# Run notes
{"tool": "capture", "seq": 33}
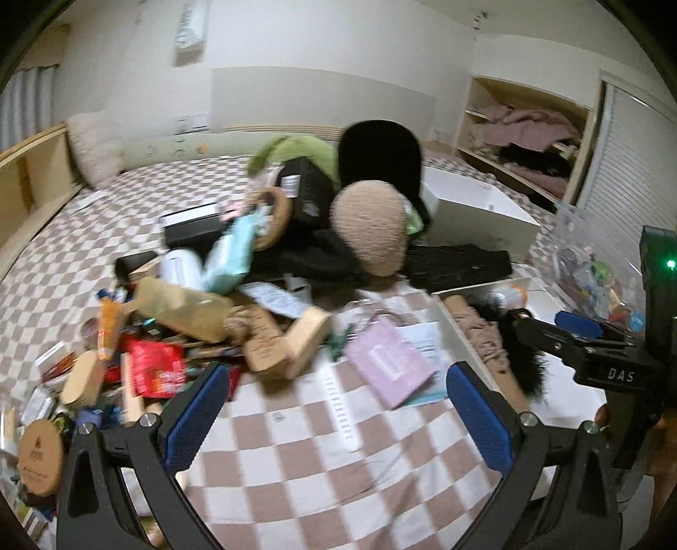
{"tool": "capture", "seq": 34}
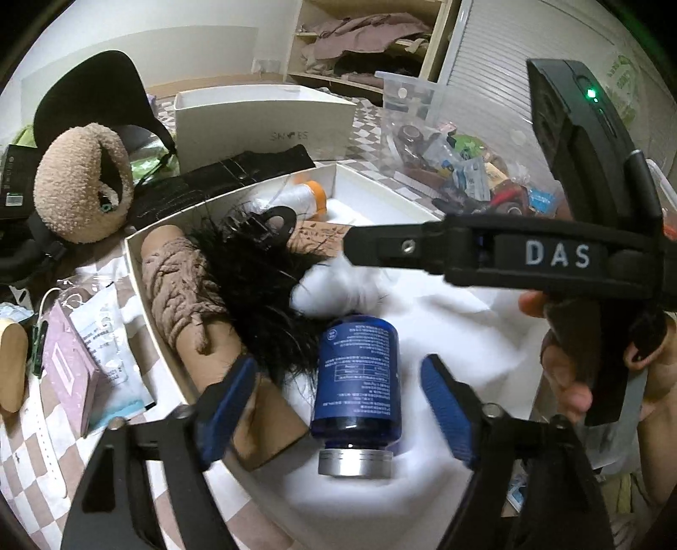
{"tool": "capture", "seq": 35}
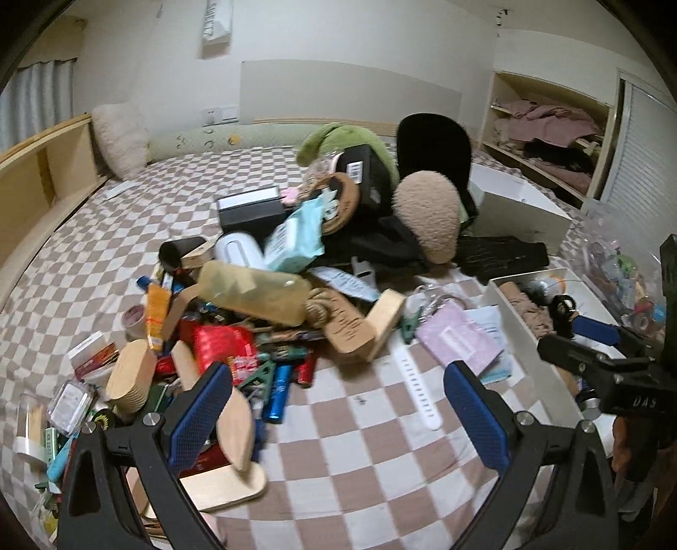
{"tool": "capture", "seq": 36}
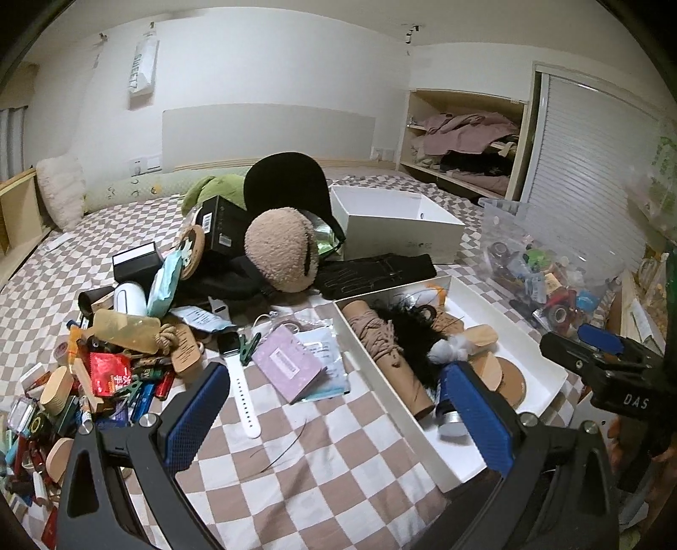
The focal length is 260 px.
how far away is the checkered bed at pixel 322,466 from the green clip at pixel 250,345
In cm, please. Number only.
19.1
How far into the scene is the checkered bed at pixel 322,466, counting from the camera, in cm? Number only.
22.9
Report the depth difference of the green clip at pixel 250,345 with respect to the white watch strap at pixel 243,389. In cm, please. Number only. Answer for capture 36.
4.5
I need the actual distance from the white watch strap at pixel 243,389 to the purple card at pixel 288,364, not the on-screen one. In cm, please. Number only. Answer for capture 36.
6.8
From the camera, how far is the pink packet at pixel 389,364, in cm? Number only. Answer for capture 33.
27.9
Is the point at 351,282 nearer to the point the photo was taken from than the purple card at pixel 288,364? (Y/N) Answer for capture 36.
N
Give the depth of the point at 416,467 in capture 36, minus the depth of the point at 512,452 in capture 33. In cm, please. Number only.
17.8
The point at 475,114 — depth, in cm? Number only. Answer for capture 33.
110.3
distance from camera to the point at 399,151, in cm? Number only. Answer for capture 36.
149.4
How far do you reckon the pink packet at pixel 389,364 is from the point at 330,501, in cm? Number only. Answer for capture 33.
16.1
